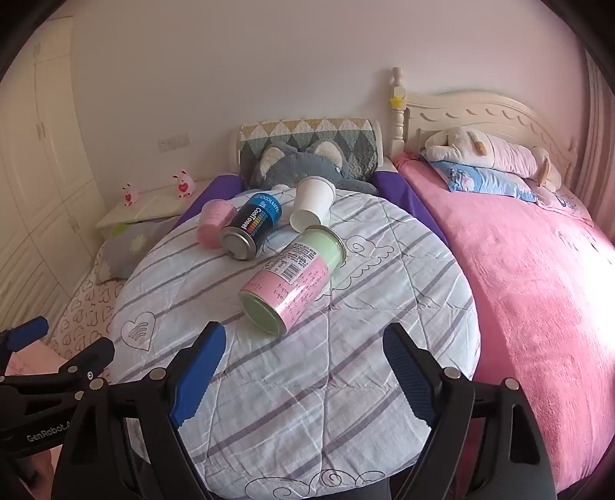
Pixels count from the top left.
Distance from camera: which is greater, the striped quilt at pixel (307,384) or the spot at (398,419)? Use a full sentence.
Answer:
Seen from the camera, of the striped quilt at pixel (307,384) and the spot at (398,419) the further one is the striped quilt at pixel (307,384).
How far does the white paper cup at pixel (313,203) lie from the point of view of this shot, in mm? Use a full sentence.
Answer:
In this image, the depth of the white paper cup at pixel (313,203) is roughly 373 millimetres.
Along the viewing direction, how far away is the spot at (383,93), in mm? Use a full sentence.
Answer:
The spot at (383,93) has a depth from the camera of 940 millimetres.
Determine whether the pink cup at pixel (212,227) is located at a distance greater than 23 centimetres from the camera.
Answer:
Yes
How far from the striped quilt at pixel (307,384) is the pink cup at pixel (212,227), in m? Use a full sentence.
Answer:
Measured point to point, the pink cup at pixel (212,227) and the striped quilt at pixel (307,384) are 0.274 metres apart.
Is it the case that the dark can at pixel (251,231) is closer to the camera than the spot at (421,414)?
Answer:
No
